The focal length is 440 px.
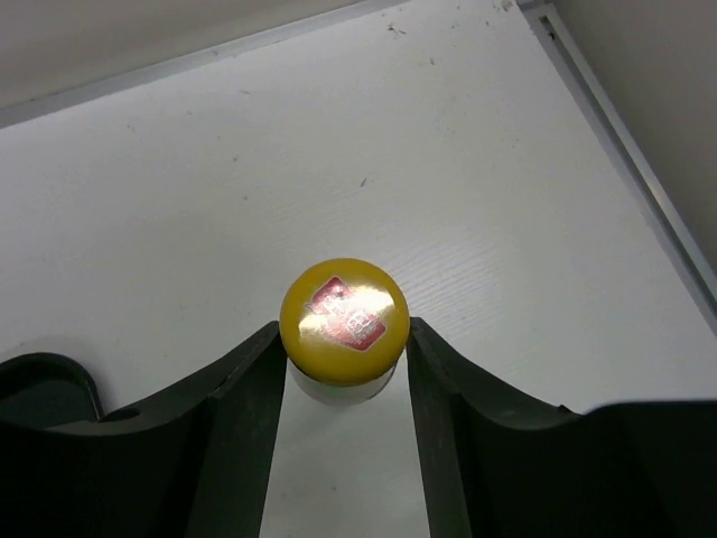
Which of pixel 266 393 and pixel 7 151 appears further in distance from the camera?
pixel 7 151

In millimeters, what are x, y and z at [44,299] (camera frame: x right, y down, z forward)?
(-214, 18, 294)

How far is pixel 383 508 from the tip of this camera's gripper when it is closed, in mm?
179

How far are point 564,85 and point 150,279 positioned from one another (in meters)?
0.352

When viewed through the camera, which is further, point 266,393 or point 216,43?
point 216,43

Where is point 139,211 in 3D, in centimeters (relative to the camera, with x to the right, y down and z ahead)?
(-15.8, -4.4, 31.3)

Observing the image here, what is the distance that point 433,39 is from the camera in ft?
1.189

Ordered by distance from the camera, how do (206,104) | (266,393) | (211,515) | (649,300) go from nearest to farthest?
(211,515), (266,393), (649,300), (206,104)

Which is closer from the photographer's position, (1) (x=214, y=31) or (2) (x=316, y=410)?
(2) (x=316, y=410)

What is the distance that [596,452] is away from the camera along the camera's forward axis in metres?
0.035

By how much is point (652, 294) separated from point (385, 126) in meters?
0.233

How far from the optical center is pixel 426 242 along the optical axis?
12.50 inches

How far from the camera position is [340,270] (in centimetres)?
11.7

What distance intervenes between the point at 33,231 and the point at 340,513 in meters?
0.283

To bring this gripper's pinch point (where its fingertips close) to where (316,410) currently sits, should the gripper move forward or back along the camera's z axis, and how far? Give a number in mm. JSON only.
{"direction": "forward", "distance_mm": 136}

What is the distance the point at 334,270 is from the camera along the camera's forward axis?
11.7 cm

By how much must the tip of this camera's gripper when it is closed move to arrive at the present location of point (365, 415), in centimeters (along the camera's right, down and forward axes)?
(0.8, 7.3, 13.7)

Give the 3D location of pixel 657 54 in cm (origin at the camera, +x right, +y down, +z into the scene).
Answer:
(22.6, -16.7, 33.2)

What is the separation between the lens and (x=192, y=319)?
0.296m

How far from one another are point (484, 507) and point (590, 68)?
16.87 inches

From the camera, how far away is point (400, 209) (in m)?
0.323

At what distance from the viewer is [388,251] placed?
1.032 ft

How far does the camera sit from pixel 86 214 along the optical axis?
310 millimetres

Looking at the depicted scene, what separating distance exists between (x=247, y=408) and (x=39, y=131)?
33.9 cm

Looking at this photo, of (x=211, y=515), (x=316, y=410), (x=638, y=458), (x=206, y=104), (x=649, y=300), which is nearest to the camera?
(x=638, y=458)

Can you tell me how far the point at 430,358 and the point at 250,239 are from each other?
0.759 ft

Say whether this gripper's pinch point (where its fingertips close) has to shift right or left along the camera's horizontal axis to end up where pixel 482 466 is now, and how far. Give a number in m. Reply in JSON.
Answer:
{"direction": "right", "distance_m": 0.021}
